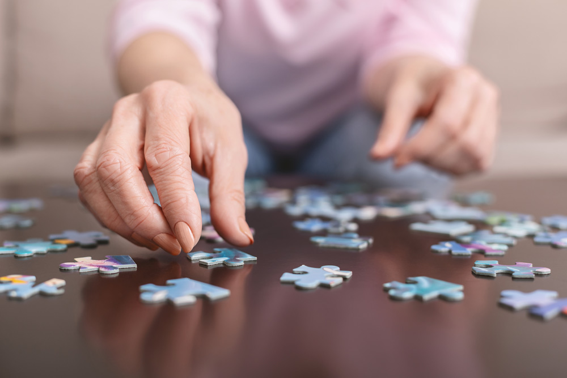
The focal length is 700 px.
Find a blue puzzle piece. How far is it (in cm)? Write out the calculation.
Location: (181, 292)
Edge pixels: (140, 294), (229, 291)
Span in pixels = sqrt((229 - 140)**2 + (294 - 291)**2) = 89 px
Real span ~ 3.2 cm
Distance from the camera = focal length * real span / span in pixels = 700 * 3.2 / 89 = 25.2 cm
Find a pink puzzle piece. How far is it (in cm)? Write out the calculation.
Location: (100, 264)
Edge pixels: (59, 266), (135, 263)
Span in pixels = sqrt((135 - 59)**2 + (266 - 263)**2) = 76 px
Real span ~ 3.0 cm
Distance from the camera = focal length * real span / span in pixels = 700 * 3.0 / 76 = 27.6 cm
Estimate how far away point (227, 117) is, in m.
0.328
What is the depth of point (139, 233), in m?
0.288
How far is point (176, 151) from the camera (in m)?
0.291
